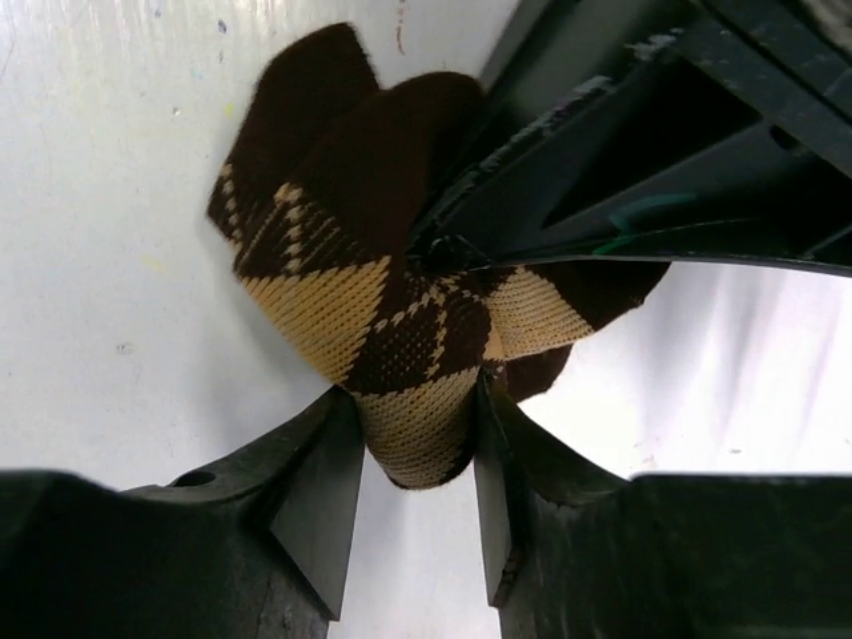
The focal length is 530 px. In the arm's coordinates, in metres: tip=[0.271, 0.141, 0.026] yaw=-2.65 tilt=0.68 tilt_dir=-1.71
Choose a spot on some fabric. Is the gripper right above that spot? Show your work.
Fabric: pixel (321, 189)
Spot straight below the gripper: (418, 381)
Error right in the picture ≈ -0.027 m
Error up in the picture ≈ 0.057 m
Picture right, in the arm's axes = (cos(yaw), sin(yaw)) = (cos(-2.65), sin(-2.65)) = (-0.882, -0.472)
Picture up, in the arm's axes = (-sin(yaw), cos(yaw)) = (0.472, -0.882)
Move = error right × picture right + error up × picture up = -0.027 × (-0.882, -0.472) + 0.057 × (0.472, -0.882) = (0.051, -0.038) m
Goal = tip + move = (0.271, 0.141) + (0.051, -0.038) = (0.322, 0.103) m
Distance to move = √(0.051² + (-0.038)²) = 0.064 m
Lined up (within 0.02 m)? 0.064 ≥ 0.02, so no
